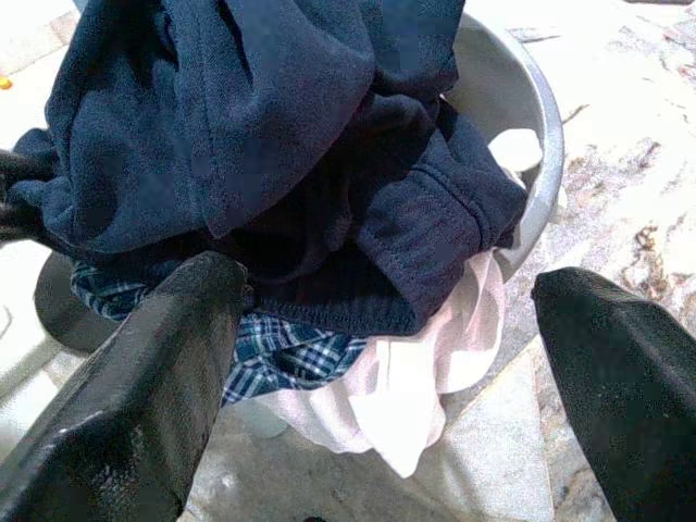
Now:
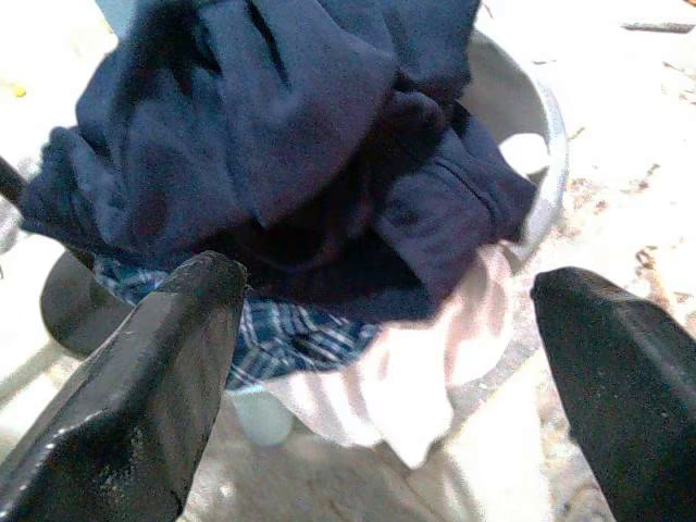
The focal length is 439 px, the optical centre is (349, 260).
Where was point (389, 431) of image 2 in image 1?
[379, 442]
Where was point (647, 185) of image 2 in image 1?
[646, 164]
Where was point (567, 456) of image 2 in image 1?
[565, 440]
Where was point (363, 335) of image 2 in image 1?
[350, 349]
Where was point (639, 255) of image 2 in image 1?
[639, 236]
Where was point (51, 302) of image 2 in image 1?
[45, 299]
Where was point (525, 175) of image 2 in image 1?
[517, 175]
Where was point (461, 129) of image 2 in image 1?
[448, 132]
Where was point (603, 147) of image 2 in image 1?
[601, 126]
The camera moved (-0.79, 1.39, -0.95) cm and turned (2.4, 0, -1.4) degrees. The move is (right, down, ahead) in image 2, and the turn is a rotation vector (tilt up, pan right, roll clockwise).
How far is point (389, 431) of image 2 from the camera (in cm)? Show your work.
Match in image 1: (379, 442)
Lens distortion: small
With the camera's turn undone = (379, 442) rotated by (-2.4, 0, 1.4) degrees = (375, 465)
Shift in y = 465 - 431 = 34 px
Pixels from centre = 465 - 260 = 205 px
Depth = (focal length · move down - pixels from centre · move ahead) / shift = (439 · 1.39 - 205 · (-0.95)) / 34 = (610.21 - (-194.75)) / 34 = 804.96 / 34 = 23.7 cm
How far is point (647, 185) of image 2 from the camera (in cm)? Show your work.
Match in image 1: (646, 164)
Lens distortion: small
With the camera's turn undone = (646, 164) rotated by (-2.4, 0, 1.4) degrees = (646, 190)
Shift in y = 190 - 185 = 5 px, too small to triangulate
Depth ≈ 98.0 cm
